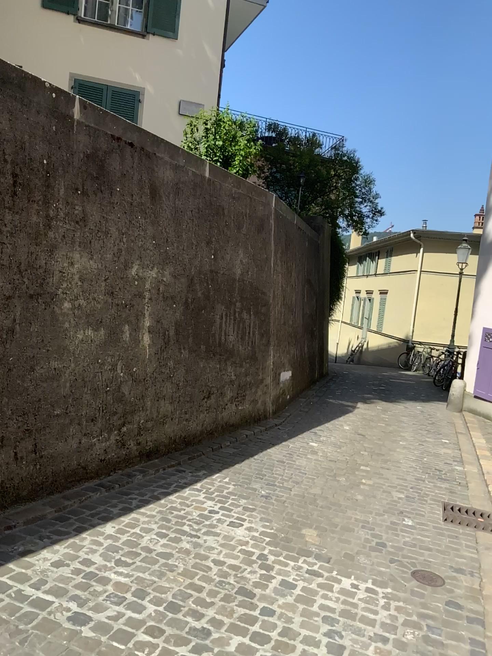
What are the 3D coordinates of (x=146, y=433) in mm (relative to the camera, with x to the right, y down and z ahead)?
(-808, 856, 4379)

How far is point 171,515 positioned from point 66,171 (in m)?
2.27

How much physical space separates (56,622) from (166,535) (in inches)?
38.2

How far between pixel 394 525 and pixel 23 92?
141 inches

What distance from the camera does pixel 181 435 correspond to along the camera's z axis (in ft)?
15.9

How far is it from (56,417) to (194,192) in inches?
96.8

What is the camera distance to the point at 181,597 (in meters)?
2.51

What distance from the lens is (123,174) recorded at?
4.01m

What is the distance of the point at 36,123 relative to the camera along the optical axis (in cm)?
323

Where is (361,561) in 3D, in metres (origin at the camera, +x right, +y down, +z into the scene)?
(0.66, 1.36, 3.17)

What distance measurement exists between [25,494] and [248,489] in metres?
1.58

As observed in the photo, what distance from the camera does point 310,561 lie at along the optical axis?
3.07 meters

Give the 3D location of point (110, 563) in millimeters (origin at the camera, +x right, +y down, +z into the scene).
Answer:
(-680, 1180, 2717)

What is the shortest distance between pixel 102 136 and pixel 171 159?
99cm

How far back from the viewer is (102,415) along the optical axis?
3.90m

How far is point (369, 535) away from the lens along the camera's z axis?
11.6 feet

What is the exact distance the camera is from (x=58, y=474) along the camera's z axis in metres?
3.51

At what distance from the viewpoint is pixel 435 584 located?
9.88 feet
